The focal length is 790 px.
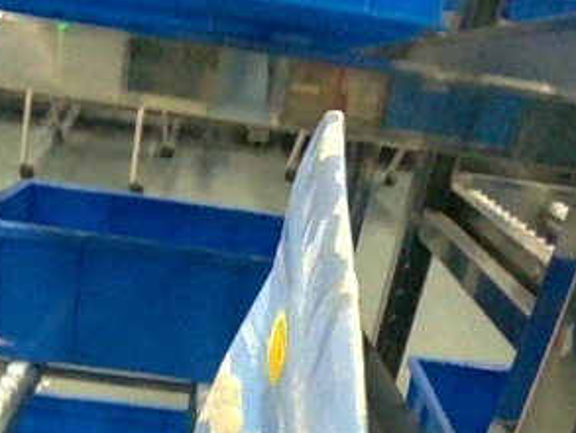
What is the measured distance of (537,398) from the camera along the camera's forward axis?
0.492m

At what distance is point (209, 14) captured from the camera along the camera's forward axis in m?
0.402

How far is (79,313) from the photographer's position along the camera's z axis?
92.6 centimetres

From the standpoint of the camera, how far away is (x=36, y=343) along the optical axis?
93.3 centimetres

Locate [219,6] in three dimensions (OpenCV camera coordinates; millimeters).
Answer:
(-33, -101, 387)

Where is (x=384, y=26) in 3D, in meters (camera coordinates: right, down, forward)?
(0.047, -0.092, 0.396)

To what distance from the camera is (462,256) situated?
960 millimetres

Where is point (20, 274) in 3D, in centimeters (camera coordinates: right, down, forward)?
(-31.5, 6.8, 90.8)

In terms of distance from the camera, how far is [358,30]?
0.401m

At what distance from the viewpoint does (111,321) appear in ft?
3.055

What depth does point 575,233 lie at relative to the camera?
1.555ft

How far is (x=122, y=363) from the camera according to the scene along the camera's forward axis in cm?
94.6
